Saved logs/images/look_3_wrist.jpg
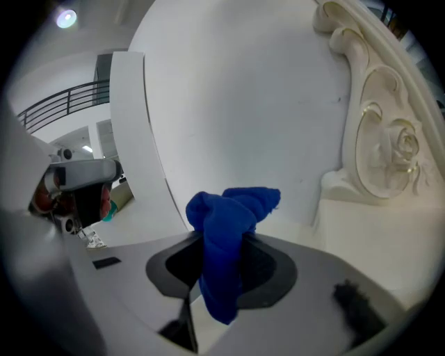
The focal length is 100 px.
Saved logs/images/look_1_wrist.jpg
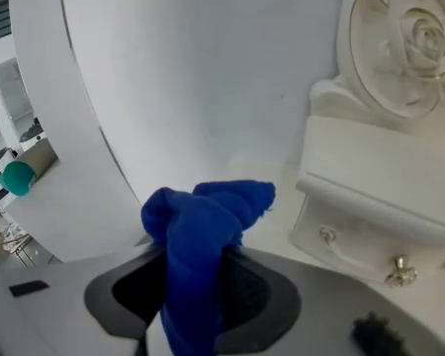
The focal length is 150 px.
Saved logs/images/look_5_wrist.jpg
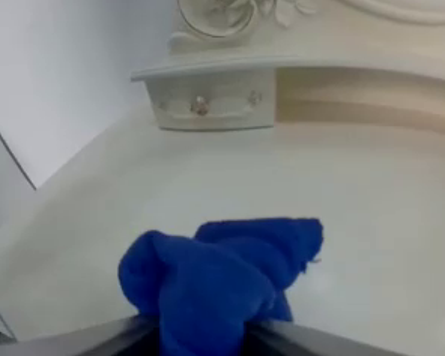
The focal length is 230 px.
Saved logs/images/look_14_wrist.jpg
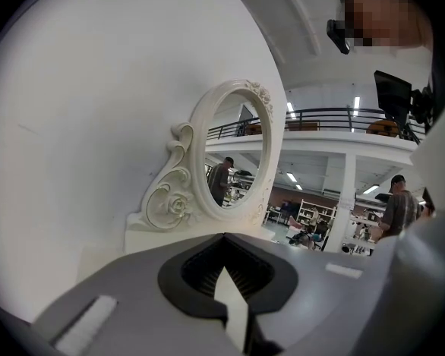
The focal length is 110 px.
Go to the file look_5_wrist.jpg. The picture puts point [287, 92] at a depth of 35.9 cm.
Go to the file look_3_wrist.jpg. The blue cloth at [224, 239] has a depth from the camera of 7.7 cm.
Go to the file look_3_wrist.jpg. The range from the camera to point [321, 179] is 14.9 cm.
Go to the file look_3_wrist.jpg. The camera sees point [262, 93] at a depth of 16.2 cm.
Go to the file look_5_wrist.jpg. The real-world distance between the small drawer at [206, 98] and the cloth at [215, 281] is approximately 24.1 cm.
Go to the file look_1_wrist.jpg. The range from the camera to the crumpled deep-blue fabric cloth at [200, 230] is 8.3 cm.
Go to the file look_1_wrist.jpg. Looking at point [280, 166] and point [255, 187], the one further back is point [280, 166].
